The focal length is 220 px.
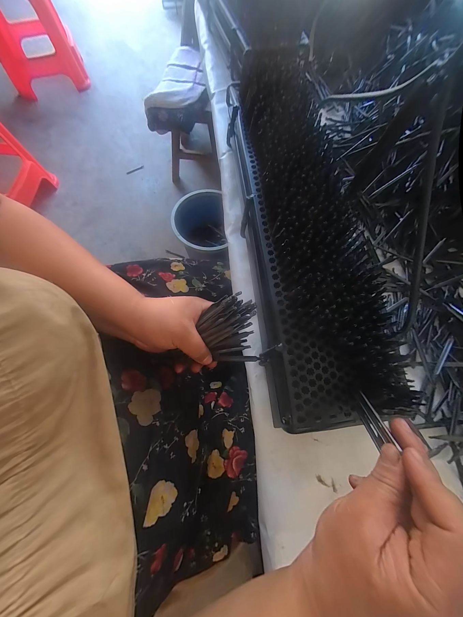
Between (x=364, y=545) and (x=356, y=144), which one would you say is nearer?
(x=364, y=545)

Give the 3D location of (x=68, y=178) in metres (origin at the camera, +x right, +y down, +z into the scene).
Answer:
(-0.769, -0.614, 1.017)

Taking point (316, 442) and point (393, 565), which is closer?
point (393, 565)

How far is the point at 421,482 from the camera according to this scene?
0.430 ft

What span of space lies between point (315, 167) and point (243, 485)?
1.481 ft

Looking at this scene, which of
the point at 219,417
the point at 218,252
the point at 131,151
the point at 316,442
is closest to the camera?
the point at 316,442

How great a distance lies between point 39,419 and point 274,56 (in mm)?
614

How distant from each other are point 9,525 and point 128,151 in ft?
4.325

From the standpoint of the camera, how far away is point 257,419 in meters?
0.302

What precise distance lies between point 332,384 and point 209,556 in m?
0.282

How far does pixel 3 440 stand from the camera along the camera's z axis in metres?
0.144

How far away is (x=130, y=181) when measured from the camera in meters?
1.033

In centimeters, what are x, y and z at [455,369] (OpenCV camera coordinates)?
(32.8, 8.9, 31.5)

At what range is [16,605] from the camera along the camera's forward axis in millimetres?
119

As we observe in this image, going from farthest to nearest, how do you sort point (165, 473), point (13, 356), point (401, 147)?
point (401, 147) > point (165, 473) > point (13, 356)

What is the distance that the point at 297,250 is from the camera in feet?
0.827

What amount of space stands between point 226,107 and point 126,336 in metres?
0.550

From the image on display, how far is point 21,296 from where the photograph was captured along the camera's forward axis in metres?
0.170

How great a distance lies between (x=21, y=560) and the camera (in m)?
0.130

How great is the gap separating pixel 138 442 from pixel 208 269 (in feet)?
1.019

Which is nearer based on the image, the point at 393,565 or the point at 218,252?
the point at 393,565

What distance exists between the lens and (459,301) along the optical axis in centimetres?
35.0

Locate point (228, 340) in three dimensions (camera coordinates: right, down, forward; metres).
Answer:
(-0.004, 0.039, 0.266)
